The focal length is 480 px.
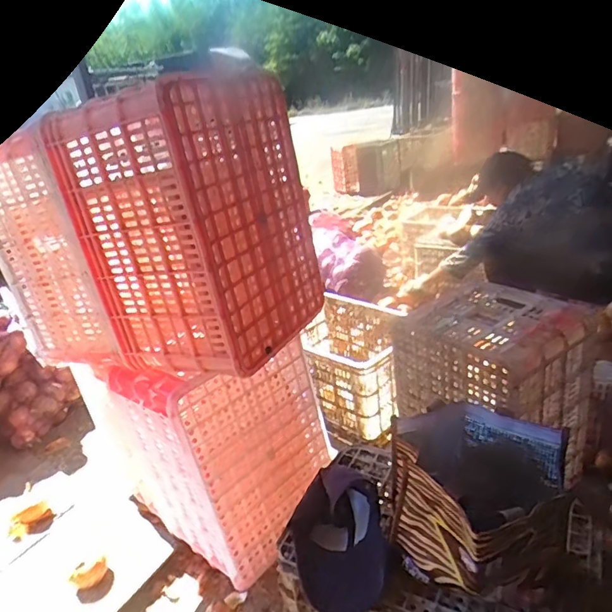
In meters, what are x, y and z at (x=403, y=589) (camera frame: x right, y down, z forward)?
(0.153, 0.443, 0.750)

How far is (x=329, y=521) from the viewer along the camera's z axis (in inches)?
33.27

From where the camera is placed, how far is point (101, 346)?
36.35 inches

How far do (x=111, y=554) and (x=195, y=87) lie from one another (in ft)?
3.470

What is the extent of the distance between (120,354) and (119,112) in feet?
1.467

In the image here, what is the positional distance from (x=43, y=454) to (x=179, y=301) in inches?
41.11

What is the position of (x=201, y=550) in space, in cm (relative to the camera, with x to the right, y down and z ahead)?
(-22.8, 53.6, 105.2)

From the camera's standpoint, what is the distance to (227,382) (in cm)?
89.6

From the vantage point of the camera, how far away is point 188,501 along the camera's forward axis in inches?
39.03

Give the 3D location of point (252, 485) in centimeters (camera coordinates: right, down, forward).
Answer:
(-11.1, 37.1, 99.3)

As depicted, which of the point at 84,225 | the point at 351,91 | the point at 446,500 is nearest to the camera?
the point at 446,500

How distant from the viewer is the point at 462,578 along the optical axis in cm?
65.0

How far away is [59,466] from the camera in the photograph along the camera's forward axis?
1.444 meters

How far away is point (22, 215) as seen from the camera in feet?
2.859

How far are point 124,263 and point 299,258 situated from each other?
309mm

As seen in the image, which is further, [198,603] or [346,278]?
[346,278]

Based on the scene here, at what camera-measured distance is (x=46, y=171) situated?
2.573 feet

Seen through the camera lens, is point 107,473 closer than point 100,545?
No

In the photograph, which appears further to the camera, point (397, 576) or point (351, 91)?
point (351, 91)

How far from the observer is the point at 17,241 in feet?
2.981

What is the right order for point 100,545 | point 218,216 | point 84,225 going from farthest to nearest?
point 100,545 > point 84,225 > point 218,216

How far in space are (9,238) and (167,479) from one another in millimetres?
577

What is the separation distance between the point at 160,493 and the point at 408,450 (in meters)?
0.651
